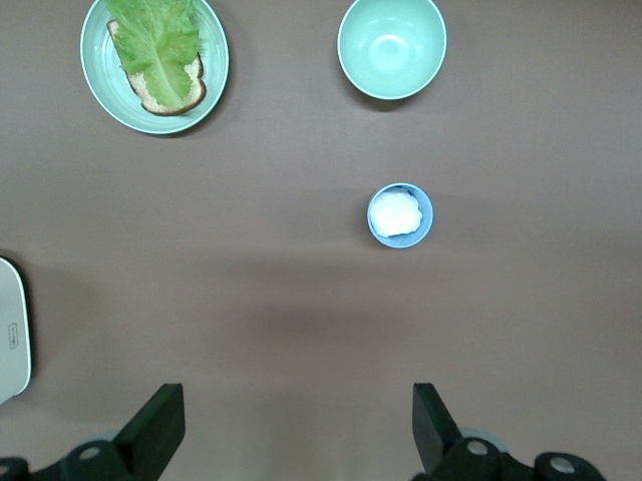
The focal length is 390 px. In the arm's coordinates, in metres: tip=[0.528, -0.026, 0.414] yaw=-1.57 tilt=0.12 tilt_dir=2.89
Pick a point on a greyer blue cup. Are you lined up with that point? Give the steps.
Greyer blue cup: at (401, 213)
Going straight down, the gripper lands at: (326, 228)
Error right in the image: about 0.107 m
Error up in the image: about 0.022 m
Image right, in the arm's axes = (cos(yaw), sin(yaw)) = (cos(-1.57), sin(-1.57)) = (0.001, -1.000)
Image up, in the arm's axes = (-sin(yaw), cos(yaw)) = (1.000, 0.001)
Move = error right * image right + error up * image up = 0.107 * (0.001, -1.000) + 0.022 * (1.000, 0.001) = (0.022, -0.107) m
New position = tip + move = (0.528, -0.026) + (0.022, -0.107) = (0.550, -0.133) m
Distance to move = sqrt(0.022^2 + (-0.107)^2) = 0.109 m
Lined up (within 0.02 m)? 0.109 >= 0.02, so no
